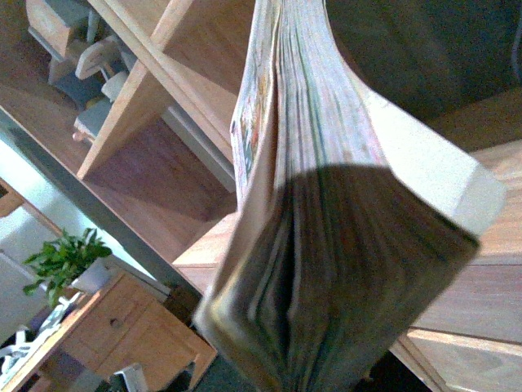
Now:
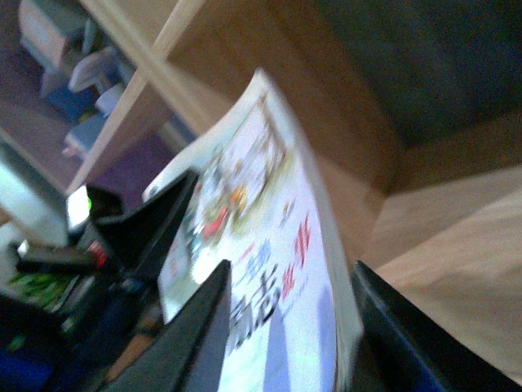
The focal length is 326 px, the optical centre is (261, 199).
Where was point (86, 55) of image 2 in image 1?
[90, 43]
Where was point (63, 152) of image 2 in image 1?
[71, 137]
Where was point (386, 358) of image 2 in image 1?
on the gripper
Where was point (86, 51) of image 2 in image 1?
[90, 40]
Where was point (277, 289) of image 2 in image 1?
moved
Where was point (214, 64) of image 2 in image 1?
[208, 53]
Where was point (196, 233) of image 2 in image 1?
moved
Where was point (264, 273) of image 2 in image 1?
moved
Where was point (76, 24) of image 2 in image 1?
[79, 14]
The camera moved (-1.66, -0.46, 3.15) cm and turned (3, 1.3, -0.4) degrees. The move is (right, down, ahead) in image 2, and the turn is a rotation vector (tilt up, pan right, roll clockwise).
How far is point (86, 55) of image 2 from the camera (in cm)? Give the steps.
Match in image 1: (90, 43)
Lens distortion: small
Corrected for the turn = (90, 43) rotated by (-3, -1.3, 0.4) degrees = (86, 61)
Parallax in y = 61 - 55 = 6 px, too small to triangulate
Estimated depth: about 51.4 cm
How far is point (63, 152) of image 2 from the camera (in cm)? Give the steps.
Match in image 1: (71, 137)
Lens distortion: small
Corrected for the turn = (71, 137) rotated by (-3, -1.3, 0.4) degrees = (63, 152)
Parallax in x = 63 - 63 = 0 px, too small to triangulate
Estimated depth: about 82.6 cm
